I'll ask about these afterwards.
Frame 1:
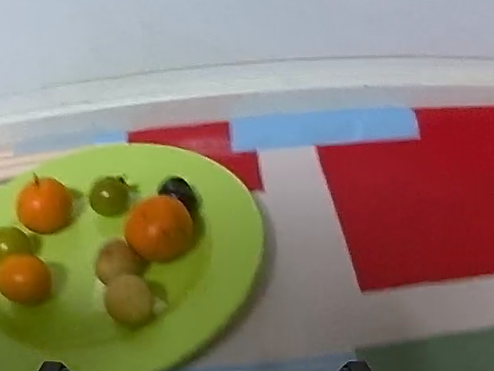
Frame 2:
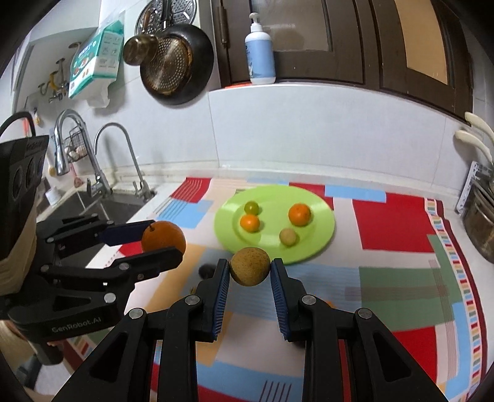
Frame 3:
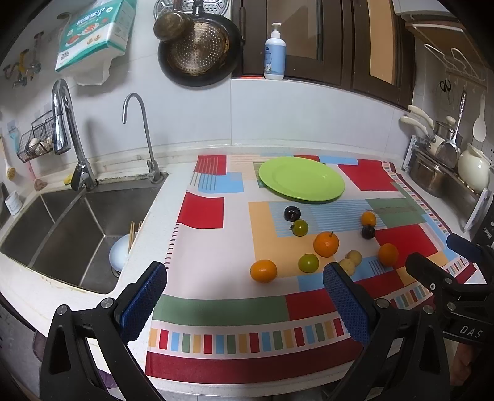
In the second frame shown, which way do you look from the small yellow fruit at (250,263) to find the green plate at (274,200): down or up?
up
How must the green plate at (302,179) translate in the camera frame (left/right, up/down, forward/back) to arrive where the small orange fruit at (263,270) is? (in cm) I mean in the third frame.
left: 12.3 cm, then down: 15.5 cm, then back: 22.8 cm
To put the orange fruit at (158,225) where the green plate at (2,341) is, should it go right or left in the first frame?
left
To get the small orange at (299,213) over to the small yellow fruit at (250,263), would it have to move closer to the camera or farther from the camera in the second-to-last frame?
closer
